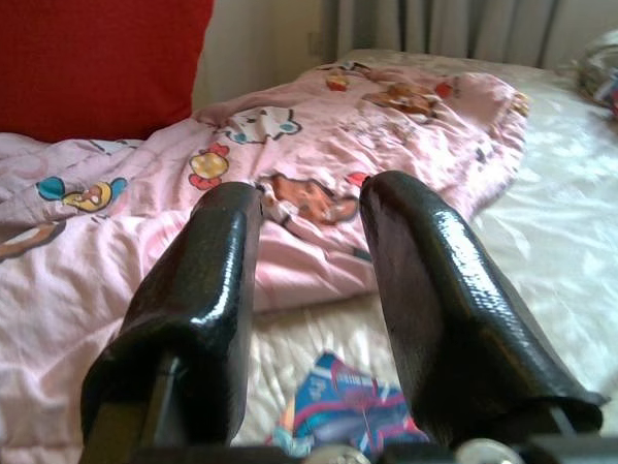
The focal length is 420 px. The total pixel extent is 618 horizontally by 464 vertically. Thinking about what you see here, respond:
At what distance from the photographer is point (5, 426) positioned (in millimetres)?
337

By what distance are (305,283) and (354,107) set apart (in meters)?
0.59

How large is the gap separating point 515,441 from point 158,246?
45.0 centimetres

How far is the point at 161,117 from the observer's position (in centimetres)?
83.6

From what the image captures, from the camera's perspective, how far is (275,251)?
487mm

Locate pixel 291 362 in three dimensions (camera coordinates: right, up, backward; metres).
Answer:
(-0.019, -0.134, -0.430)

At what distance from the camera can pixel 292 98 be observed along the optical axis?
3.153 ft

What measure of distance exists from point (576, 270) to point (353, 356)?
13.19 inches

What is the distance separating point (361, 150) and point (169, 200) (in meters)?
0.36

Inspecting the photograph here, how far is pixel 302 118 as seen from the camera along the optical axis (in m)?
0.89

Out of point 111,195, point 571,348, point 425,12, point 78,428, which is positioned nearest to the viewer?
point 78,428

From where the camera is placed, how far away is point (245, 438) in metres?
0.36

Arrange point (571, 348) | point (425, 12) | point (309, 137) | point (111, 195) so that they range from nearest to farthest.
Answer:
point (571, 348)
point (111, 195)
point (309, 137)
point (425, 12)

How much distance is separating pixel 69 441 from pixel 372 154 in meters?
0.61

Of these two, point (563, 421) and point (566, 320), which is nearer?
point (563, 421)

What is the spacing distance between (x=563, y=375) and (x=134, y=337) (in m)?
0.07

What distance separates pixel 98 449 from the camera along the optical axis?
0.06m

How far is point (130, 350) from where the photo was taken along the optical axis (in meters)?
0.07

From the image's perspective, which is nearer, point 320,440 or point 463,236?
point 463,236

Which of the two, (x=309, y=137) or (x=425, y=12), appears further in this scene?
(x=425, y=12)

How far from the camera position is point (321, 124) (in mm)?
866

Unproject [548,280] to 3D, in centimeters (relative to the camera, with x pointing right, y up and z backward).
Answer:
(30.6, -6.2, -53.4)

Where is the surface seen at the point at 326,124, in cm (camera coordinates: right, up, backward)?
(3.6, 22.3, -86.5)
